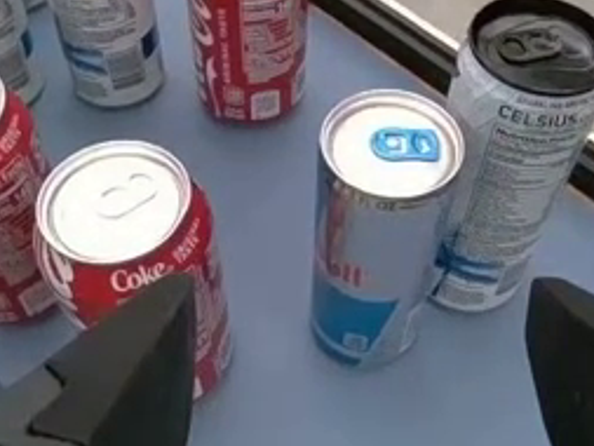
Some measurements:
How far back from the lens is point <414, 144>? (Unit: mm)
271 mm
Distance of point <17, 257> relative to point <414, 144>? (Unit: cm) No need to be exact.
18 cm
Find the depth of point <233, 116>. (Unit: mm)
443 mm
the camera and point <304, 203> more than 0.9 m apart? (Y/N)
N
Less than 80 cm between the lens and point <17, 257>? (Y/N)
Y
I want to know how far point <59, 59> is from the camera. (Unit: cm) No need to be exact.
48 cm
